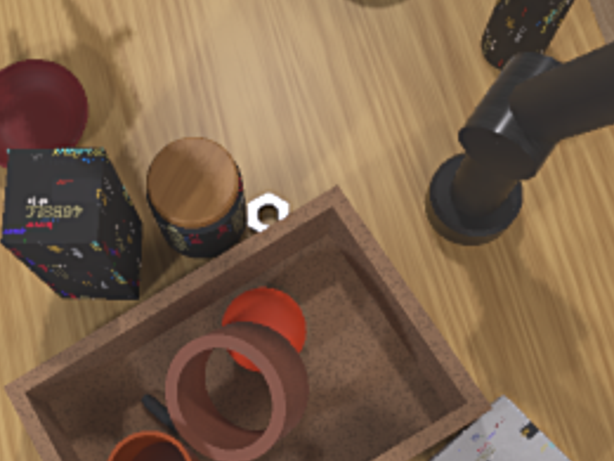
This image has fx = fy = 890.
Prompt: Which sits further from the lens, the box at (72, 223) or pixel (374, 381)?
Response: pixel (374, 381)

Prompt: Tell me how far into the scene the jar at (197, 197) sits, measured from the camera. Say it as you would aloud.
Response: sixty-seven centimetres

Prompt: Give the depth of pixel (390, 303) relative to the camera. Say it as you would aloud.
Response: seventy centimetres

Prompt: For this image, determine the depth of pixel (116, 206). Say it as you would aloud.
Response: sixty-five centimetres

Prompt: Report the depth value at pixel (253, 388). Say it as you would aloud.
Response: seventy-three centimetres

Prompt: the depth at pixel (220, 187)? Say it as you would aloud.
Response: sixty-eight centimetres

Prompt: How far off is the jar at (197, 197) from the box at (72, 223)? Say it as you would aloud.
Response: twelve centimetres

